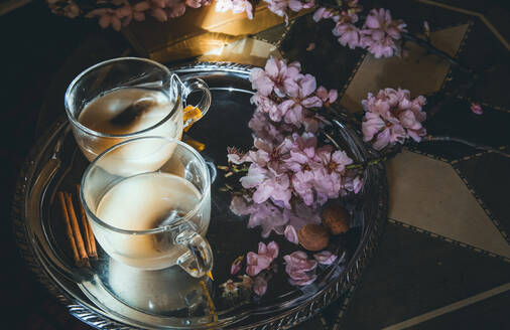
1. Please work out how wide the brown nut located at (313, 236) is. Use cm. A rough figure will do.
2
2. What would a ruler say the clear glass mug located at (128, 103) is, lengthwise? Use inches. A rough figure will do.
4
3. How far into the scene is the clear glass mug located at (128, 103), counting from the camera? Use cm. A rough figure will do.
52
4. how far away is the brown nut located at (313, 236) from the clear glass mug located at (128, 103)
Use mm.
172
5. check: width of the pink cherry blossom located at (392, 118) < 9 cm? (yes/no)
Yes
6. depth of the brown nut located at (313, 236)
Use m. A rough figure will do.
0.50
